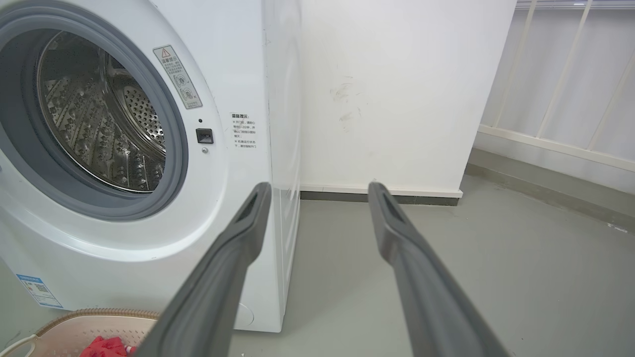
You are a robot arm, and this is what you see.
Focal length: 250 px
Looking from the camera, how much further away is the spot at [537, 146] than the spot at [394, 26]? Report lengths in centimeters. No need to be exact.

49 cm.

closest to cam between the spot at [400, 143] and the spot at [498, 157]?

The spot at [400, 143].

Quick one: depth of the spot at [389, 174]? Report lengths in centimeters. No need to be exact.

102 cm.

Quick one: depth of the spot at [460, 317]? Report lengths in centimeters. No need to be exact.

6 cm.

